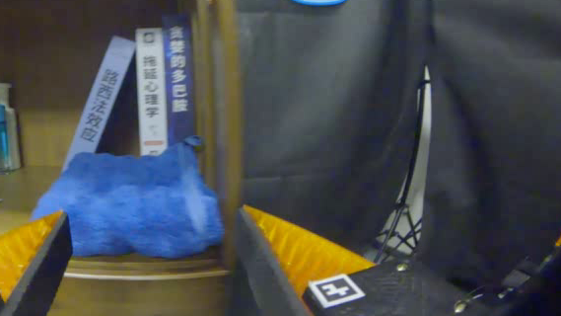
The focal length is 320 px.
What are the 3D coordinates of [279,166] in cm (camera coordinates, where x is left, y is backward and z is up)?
(0.1, -67.8, -2.0)

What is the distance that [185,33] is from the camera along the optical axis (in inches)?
14.29

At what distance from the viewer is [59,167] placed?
1.626 ft

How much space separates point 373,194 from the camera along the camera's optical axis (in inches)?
33.83

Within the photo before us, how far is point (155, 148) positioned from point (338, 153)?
44.8 cm

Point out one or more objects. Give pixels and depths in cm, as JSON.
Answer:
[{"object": "folded blue towel", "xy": [135, 205], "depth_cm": 24.0}]

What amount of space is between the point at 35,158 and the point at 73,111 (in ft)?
0.449

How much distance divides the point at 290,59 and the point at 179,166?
41.6cm

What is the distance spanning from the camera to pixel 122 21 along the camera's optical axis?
1.577ft

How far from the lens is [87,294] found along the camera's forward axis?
0.216 m

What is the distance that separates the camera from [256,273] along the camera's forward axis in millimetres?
123

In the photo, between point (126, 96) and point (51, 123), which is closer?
point (126, 96)

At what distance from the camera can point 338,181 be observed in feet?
2.493

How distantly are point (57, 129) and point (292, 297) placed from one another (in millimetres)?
579

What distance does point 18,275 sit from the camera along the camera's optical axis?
74mm

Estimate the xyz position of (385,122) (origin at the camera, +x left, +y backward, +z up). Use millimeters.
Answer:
(-270, -783, 83)

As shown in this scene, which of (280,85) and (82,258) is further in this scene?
(280,85)

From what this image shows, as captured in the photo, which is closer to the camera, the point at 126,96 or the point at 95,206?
the point at 95,206
